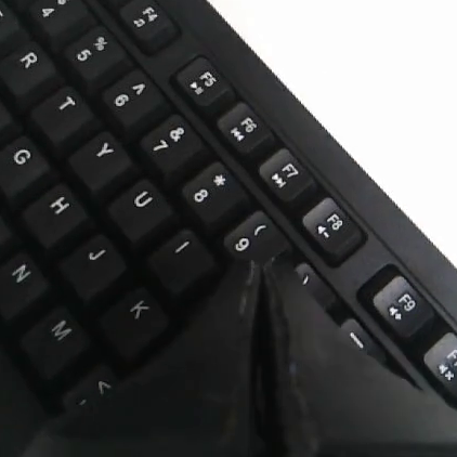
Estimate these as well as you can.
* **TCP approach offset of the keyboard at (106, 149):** 0.049 m
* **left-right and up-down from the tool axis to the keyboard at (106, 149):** Left by 0.044 m / up by 0.026 m
